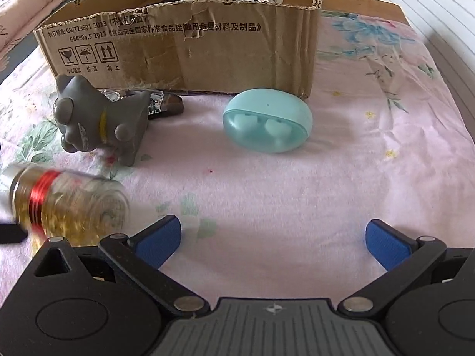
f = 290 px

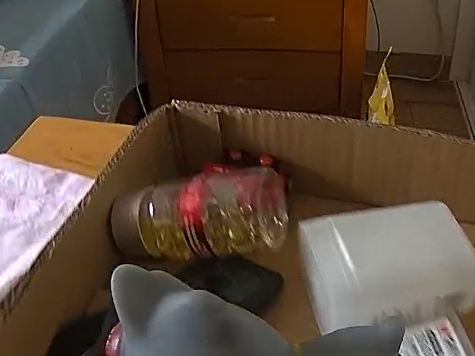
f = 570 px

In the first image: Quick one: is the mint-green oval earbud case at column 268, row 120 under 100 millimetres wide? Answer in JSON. {"estimate": true}
